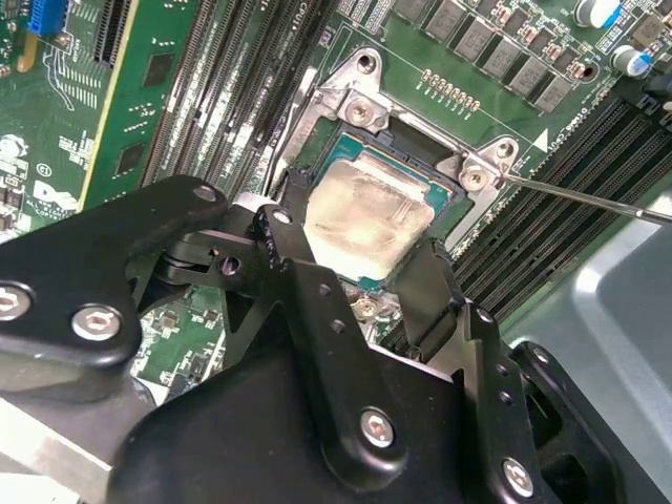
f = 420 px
camera to the spot at pixel 634,467 distance pls
A: 0.086 m
B: 0.145 m

A

Quick one: depth of the spot at pixel 403,79?
A: 0.063 m
B: 0.129 m
C: 0.537 m
D: 0.264 m

B

I'd like the distance from the camera to the spot at pixel 587,285.
A: 0.169 m
B: 0.118 m
C: 0.083 m

A

What's the range from the camera to the cpu seen at 368,215?
A: 0.255 m
B: 0.085 m
C: 0.148 m

C

Please tell me the depth of the spot at pixel 150,32 as seen from the camera.
A: 0.100 m
B: 0.047 m

A

Find the depth of the spot at pixel 340,380.
A: 0.067 m
B: 0.094 m

A

Tell me the depth offset from the spot at pixel 258,488 to the spot at pixel 309,53.
A: 0.142 m
B: 0.072 m

B

Work out how far the spot at pixel 403,79 is from the cpu seen at 368,215.
A: 0.073 m
B: 0.018 m
C: 0.029 m
D: 0.046 m

D

